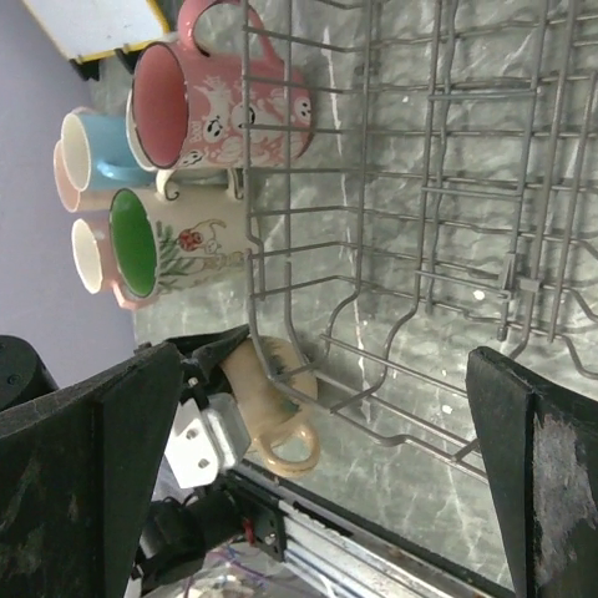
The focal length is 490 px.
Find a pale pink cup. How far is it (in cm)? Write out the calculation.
Location: (92, 254)
Edges: (78, 220), (128, 309)
Span in pixels = √((128 - 78)² + (309 - 220)²) = 102 px
Physical span ≈ 11.4 cm
Distance from the camera = focal length × physical span / span in pixels = 490 × 11.4 / 102 = 54.8 cm
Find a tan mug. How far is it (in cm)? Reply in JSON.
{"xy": [275, 417], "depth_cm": 40.2}
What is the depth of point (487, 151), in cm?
30.7
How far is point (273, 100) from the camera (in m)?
0.375
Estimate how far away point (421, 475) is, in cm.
40.1
